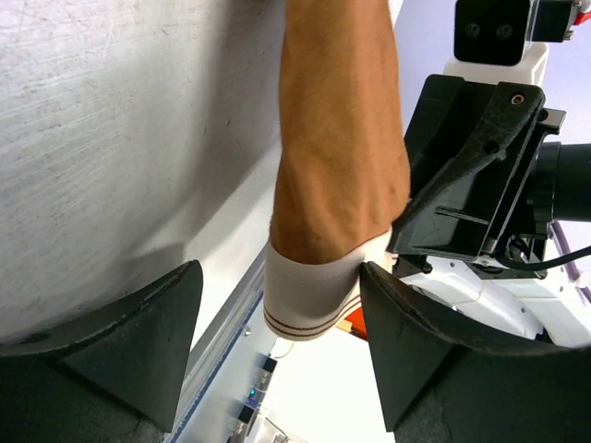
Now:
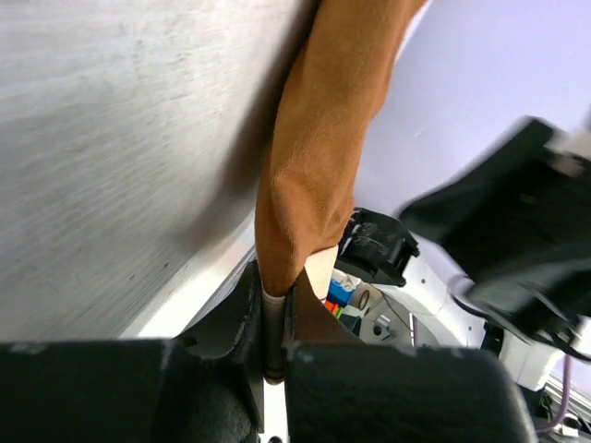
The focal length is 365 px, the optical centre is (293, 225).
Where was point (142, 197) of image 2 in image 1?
[50, 230]
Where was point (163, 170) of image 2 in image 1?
[68, 200]
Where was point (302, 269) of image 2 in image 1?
moved
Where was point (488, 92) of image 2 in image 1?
hidden
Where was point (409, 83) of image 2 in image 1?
[403, 70]
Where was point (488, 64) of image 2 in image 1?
hidden
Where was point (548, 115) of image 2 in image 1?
[555, 73]
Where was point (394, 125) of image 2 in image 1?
hidden
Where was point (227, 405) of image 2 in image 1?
on the gripper
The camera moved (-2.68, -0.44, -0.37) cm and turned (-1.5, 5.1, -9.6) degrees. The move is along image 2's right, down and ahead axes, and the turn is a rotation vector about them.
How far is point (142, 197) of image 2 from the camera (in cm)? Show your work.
In image 1: (50, 230)
Lens distortion: small
Without the rotation = (50, 230) rotated by (1.5, -5.1, 9.6) degrees = (3, 174)
Disparity in x = 3 − 142 = -139 px
Pixels from centre = 3 − 293 = -290 px
Depth = (focal length × move right − pixels from centre × move ahead) ÷ disparity = (365 × (-2.68) − (-290) × (-0.37)) ÷ (-139) = (-978.2 − 107.3) ÷ (-139) = -1085.5 ÷ (-139) = 7.8 cm
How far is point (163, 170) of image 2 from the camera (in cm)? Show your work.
In image 1: (68, 200)
Lens distortion: small
Without the rotation = (68, 200) rotated by (1.5, -5.1, 9.6) degrees = (28, 146)
Disparity in x = 28 − 163 = -135 px
Pixels from centre = 28 − 293 = -265 px
Depth = (focal length × move right − pixels from centre × move ahead) ÷ disparity = (365 × (-2.68) − (-265) × (-0.37)) ÷ (-135) = (-978.2 − 98.05) ÷ (-135) = -1076.25 ÷ (-135) = 8.0 cm
